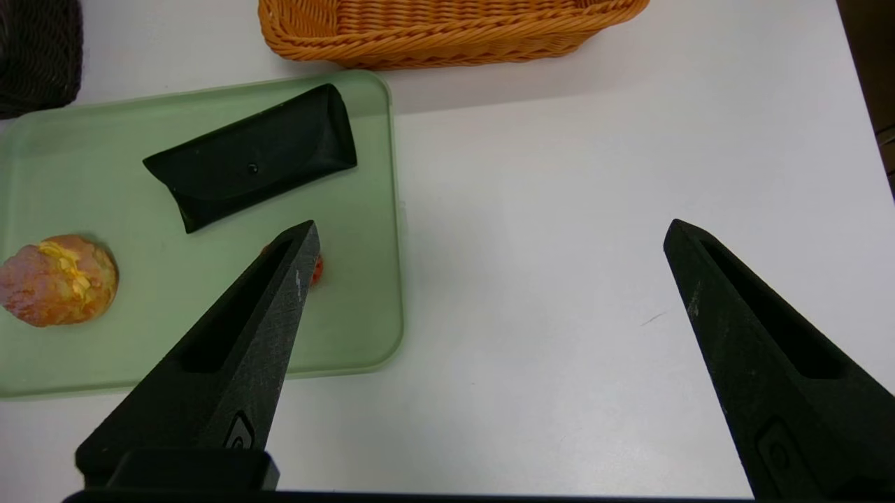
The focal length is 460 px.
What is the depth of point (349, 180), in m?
0.406
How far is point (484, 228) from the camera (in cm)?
38.9
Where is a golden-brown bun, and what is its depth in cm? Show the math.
Position in the image: (60, 274)
Endpoints: (53, 237), (62, 324)
Size in the image = sqrt((62 - 53)^2 + (324 - 237)^2) = 87 px
Physical size ≈ 7.4 cm
Distance = focal length * physical size / size in the image = 460 * 7.4 / 87 = 39.1 cm
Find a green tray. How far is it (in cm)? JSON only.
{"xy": [79, 187], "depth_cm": 42.7}
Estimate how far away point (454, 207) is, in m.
0.395
